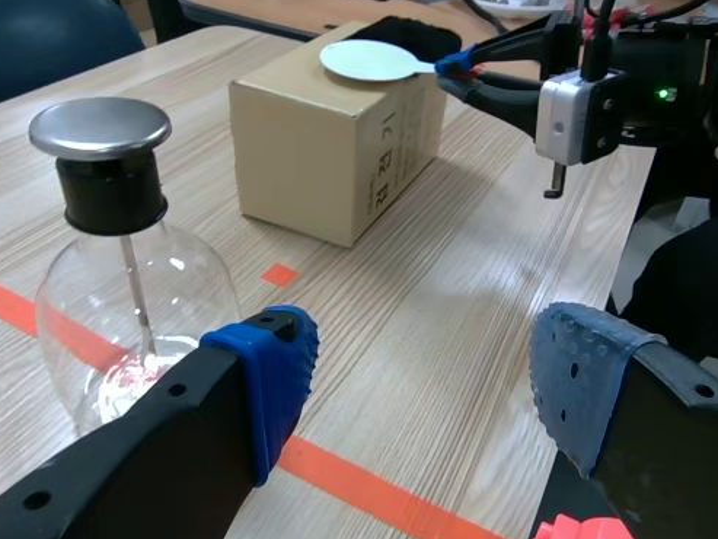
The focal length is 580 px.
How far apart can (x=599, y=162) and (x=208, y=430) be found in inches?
21.31

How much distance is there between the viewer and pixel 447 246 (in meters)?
0.431

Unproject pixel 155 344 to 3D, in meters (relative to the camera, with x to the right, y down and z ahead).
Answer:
(-0.091, 0.034, 0.256)

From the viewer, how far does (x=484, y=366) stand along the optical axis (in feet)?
1.109

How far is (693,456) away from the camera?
0.278 feet

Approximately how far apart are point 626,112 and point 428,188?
204 mm

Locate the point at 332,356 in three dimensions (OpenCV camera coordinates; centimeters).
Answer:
(-1.5, 5.2, 34.0)

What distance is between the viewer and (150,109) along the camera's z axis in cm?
23.4

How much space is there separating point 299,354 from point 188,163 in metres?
0.419

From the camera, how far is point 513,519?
26.1 cm

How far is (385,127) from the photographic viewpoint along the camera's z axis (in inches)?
15.96

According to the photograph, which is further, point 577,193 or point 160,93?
point 160,93

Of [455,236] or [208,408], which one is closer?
[208,408]

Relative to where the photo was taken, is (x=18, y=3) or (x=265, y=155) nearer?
(x=265, y=155)

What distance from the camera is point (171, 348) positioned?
26.0 centimetres

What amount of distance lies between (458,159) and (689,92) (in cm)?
23.4

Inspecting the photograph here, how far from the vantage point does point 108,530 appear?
74 millimetres
